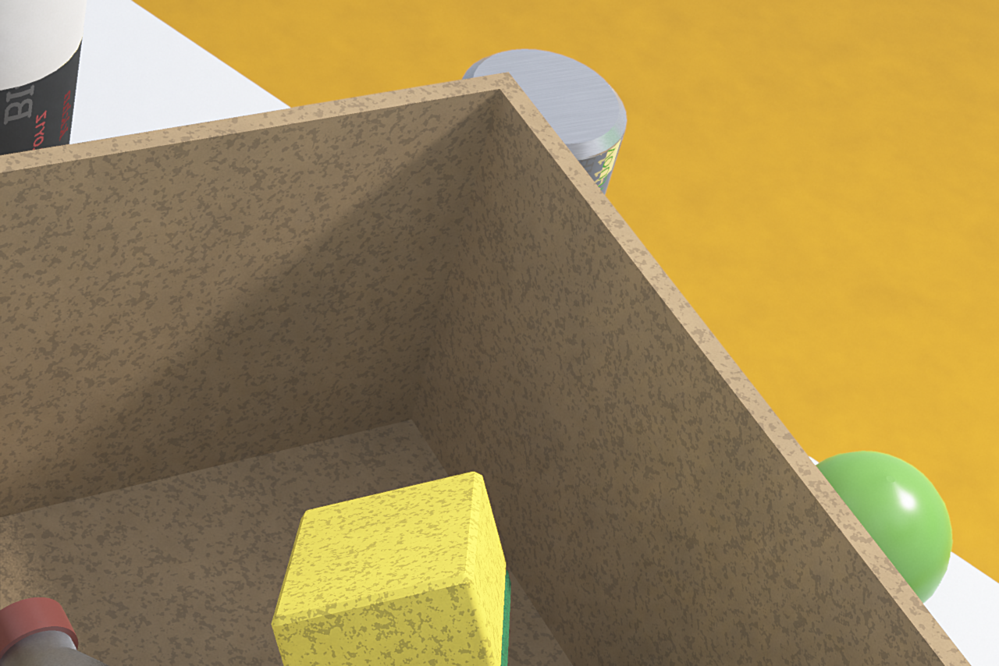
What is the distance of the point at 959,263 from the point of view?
101.71 inches

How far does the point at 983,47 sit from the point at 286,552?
2.12 m

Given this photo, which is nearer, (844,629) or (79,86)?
(844,629)

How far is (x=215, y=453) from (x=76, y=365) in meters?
0.09

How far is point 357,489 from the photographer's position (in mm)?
944

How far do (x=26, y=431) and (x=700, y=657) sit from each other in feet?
0.82

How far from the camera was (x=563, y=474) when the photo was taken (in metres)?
0.88

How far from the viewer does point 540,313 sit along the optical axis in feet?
2.87

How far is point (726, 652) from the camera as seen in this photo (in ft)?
2.66

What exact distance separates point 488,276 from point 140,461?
0.15 metres

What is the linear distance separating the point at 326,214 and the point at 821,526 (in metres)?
0.22

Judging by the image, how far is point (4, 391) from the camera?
0.85m

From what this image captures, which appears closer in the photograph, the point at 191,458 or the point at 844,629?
the point at 844,629

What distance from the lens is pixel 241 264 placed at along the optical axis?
0.86 m

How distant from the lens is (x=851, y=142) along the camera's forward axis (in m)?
2.70

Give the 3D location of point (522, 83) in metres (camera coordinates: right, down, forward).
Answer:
(0.009, -0.097, 0.954)

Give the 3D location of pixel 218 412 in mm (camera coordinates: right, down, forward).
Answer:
(-104, 30, 916)

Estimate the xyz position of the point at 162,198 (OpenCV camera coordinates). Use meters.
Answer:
(-0.112, -0.045, 0.823)

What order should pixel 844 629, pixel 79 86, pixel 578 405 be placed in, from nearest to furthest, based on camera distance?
pixel 844 629, pixel 578 405, pixel 79 86

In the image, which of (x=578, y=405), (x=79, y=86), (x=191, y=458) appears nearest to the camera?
(x=578, y=405)

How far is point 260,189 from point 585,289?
116mm

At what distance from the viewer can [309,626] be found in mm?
701

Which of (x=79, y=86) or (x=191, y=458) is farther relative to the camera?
(x=79, y=86)
